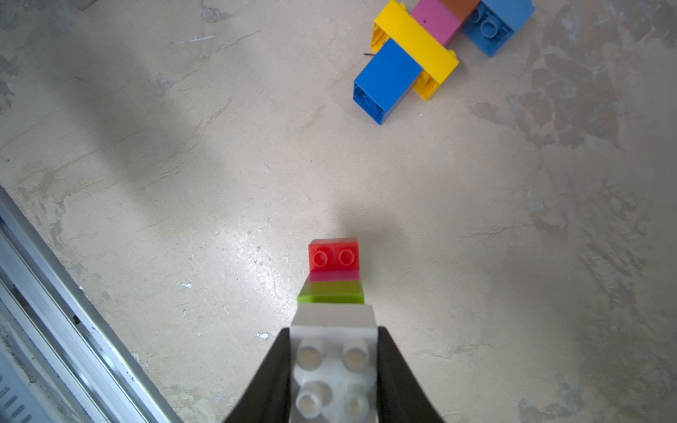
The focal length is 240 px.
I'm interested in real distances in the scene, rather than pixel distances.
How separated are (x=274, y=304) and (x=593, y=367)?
275 mm

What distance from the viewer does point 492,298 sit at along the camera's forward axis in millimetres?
202

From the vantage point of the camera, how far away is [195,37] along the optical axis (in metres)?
0.21

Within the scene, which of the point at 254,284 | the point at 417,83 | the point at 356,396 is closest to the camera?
the point at 356,396

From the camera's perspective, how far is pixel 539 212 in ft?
0.65

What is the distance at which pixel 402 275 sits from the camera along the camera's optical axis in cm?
20.5

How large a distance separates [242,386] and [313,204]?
0.550ft

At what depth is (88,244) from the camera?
0.715 feet

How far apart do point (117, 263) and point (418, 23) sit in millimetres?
310

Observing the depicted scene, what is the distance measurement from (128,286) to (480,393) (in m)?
0.33

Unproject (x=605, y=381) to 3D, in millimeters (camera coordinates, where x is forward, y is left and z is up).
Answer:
(199, -227, -135)

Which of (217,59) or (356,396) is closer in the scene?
(356,396)

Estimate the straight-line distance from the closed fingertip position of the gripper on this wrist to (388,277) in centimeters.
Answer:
12.0

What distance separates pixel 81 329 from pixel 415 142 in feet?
1.15

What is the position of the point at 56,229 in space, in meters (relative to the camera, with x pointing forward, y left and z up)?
(0.219, 0.256, -0.017)

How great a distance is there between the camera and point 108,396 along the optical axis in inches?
8.81

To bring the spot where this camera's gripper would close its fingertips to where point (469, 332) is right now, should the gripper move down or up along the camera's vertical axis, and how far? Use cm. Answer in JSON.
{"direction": "down", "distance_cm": 4.8}

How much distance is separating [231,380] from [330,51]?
285 millimetres

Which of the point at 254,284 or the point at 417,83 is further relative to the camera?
the point at 254,284

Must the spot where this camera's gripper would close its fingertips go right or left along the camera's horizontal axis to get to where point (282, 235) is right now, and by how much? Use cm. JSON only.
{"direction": "left", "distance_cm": 4.6}

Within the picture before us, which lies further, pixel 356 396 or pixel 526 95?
pixel 526 95

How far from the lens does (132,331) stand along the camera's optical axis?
21.8 cm

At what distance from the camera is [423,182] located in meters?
0.20

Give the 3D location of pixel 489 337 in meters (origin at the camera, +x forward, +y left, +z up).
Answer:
(0.203, -0.133, -0.102)

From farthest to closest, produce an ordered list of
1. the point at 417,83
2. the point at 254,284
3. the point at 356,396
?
the point at 254,284
the point at 417,83
the point at 356,396

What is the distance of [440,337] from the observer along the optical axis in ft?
0.67

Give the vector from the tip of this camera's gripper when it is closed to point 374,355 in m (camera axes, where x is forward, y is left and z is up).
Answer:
(-0.015, -0.013, 0.005)
